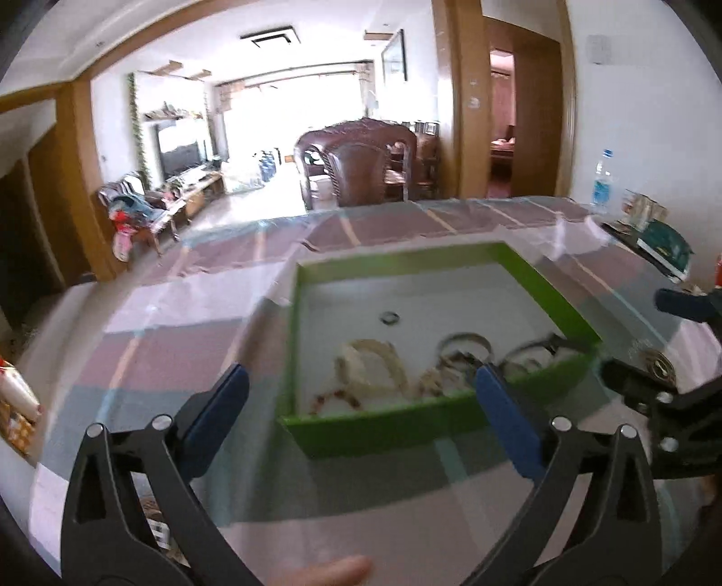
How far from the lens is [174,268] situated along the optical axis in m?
0.495

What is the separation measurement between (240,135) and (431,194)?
424.7cm

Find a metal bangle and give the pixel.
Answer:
(465, 343)

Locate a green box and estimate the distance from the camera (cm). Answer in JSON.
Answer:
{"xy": [397, 433], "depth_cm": 18.1}

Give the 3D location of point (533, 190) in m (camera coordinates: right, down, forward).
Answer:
(1.971, -1.103, 2.622)

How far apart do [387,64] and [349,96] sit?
4.165ft

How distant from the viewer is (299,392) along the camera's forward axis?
0.248m

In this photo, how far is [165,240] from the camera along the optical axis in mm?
2698

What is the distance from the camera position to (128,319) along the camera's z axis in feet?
1.182

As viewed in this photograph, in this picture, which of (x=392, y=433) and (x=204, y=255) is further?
(x=204, y=255)

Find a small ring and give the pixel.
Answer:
[391, 318]

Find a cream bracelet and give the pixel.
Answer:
(370, 365)

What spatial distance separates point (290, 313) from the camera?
24.3cm

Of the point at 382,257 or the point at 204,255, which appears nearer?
the point at 382,257

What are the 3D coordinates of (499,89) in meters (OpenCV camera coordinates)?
(2.676, -3.833, 3.881)

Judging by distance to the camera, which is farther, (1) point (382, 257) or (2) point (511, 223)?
(2) point (511, 223)

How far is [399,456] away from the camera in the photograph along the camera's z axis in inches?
7.74

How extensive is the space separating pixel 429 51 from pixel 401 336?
3063mm

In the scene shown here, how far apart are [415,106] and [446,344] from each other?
3.407m

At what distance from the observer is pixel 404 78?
290.1 cm

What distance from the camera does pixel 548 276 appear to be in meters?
0.390
